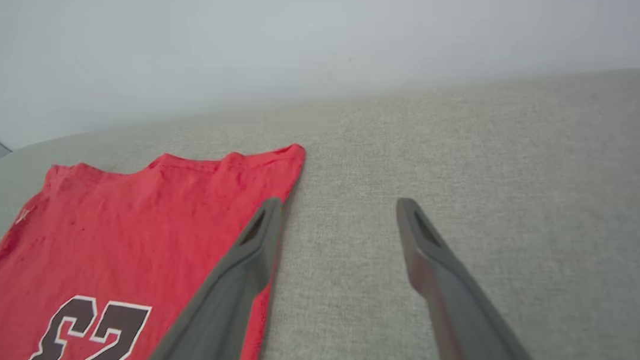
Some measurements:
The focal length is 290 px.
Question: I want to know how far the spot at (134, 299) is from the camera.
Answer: About 22.5cm.

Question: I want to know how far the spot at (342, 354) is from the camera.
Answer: About 16.4cm.

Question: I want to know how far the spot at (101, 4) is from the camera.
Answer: About 45.8cm.

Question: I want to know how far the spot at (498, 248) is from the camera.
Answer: About 17.9cm.

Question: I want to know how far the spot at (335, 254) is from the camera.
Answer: About 20.5cm.

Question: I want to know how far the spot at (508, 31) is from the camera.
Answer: About 38.6cm.

